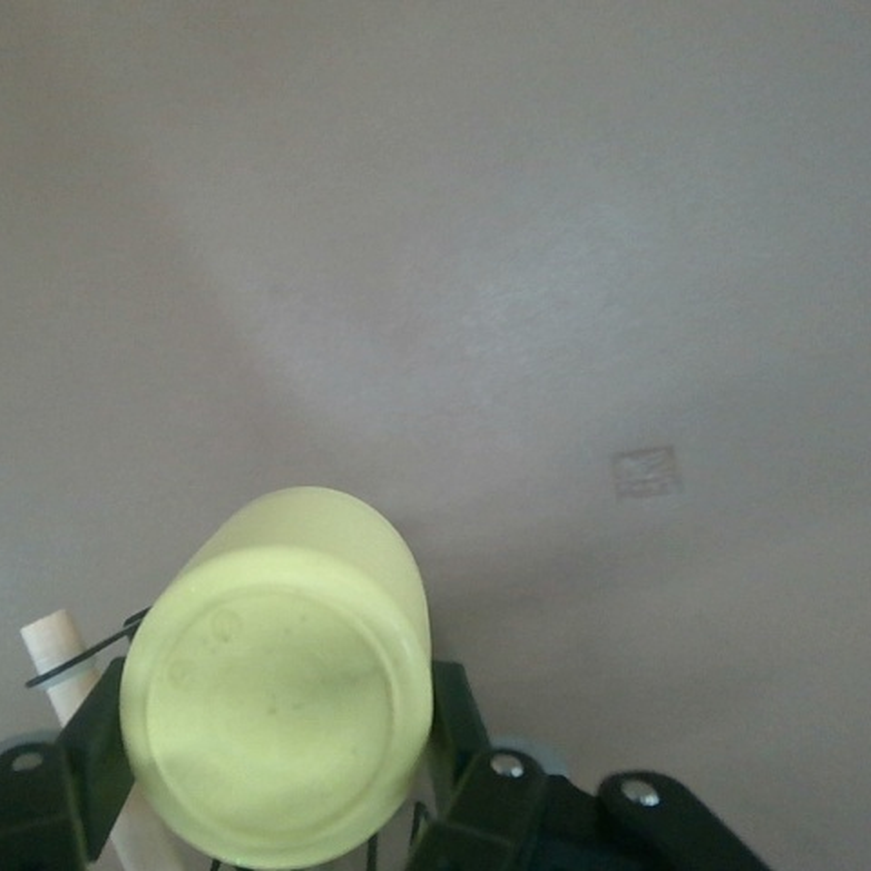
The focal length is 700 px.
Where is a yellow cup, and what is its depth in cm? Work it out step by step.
Position in the image: (274, 690)
Opposite edges: (122, 678), (429, 678)
Size in pixels = 429 − 122 = 307 px
Real size ≈ 5.6 cm
Distance = focal length × real size ÷ size in pixels = 700 × 5.6 ÷ 307 = 12.8 cm
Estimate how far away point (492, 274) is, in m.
0.34
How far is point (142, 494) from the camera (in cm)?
36.9
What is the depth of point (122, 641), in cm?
36.7
